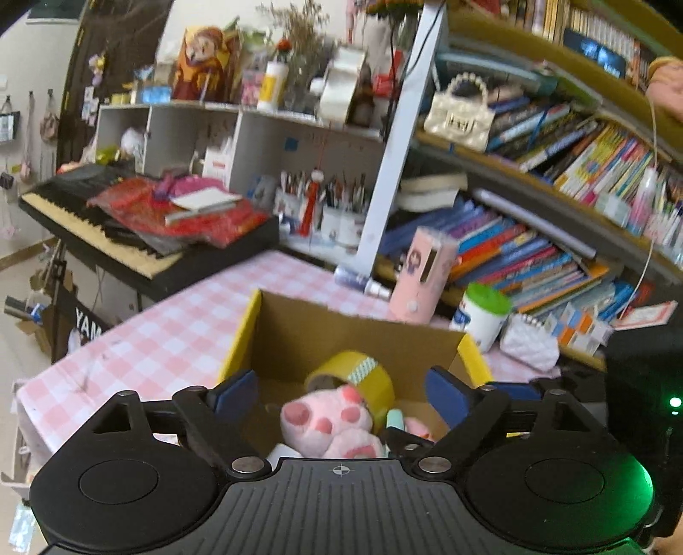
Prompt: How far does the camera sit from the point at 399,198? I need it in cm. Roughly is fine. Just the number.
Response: 63

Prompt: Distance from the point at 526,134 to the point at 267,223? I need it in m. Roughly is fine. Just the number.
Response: 0.58

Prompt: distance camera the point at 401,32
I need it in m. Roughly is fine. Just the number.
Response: 0.57

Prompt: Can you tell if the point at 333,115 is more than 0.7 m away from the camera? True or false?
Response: false

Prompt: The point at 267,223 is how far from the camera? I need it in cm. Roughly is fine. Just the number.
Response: 68

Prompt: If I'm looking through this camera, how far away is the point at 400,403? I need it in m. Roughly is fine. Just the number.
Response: 0.39

